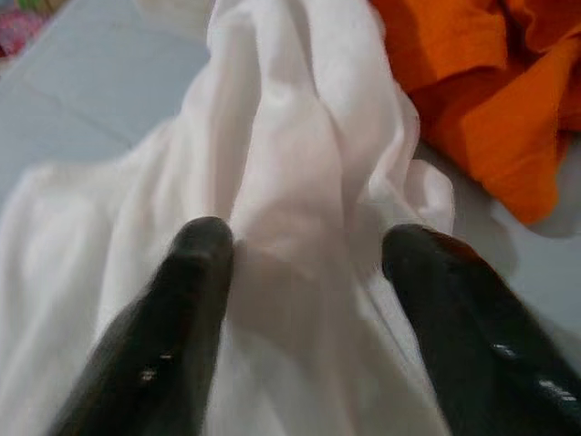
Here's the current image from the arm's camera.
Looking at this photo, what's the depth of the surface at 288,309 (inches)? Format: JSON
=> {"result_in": 3.9}
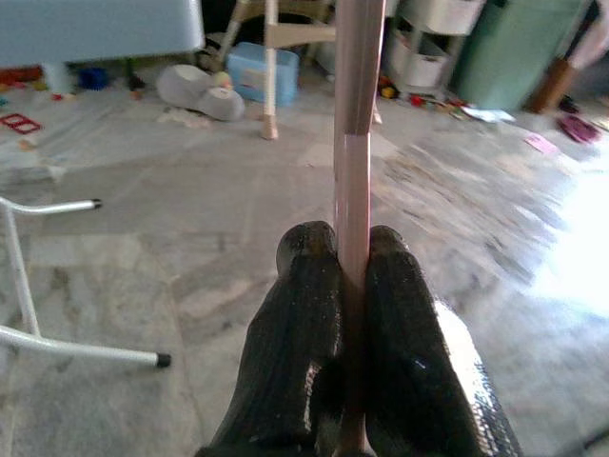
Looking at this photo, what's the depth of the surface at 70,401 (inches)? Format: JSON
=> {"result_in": 30.3}
